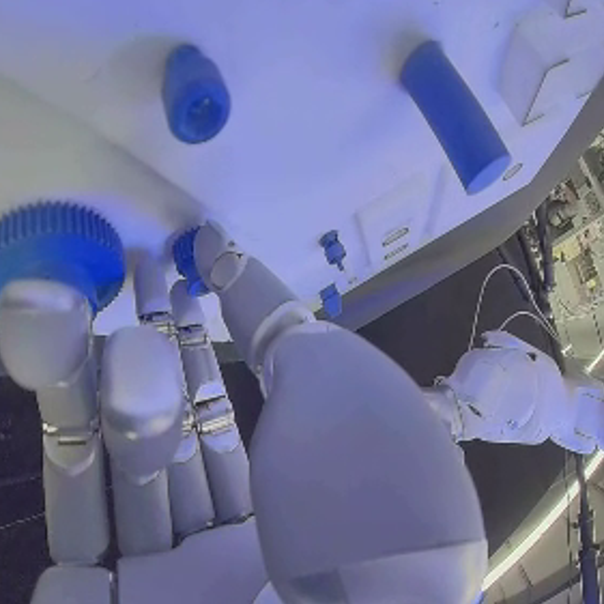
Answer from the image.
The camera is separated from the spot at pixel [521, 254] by 0.69 m.
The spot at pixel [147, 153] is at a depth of 0.07 m.
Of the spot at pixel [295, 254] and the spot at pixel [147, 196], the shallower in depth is the spot at pixel [147, 196].
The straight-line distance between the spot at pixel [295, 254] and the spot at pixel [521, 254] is 0.80 m.
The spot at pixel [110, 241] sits 0.09 m from the camera.
